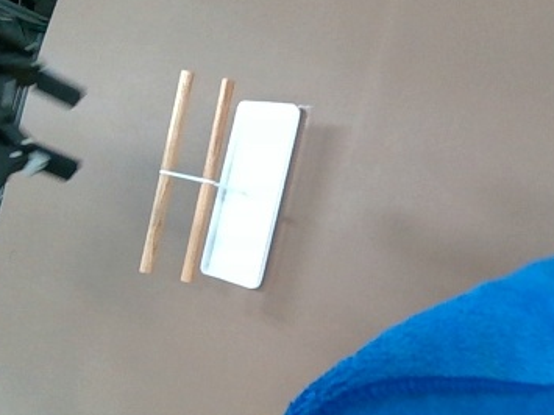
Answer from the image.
I want to know how far the point at (88, 258) is from the camera. Measure in millimetres. Leave out the unit.
1015

What's the distance to the point at (509, 194) from the camera position in millimetres? Leave out the unit.
585

Check which of the point at (89, 134) and the point at (230, 322) is farther from the camera.
point at (89, 134)

how about the point at (184, 77), is it farther than 1600 mm from the camera
(yes/no)
no

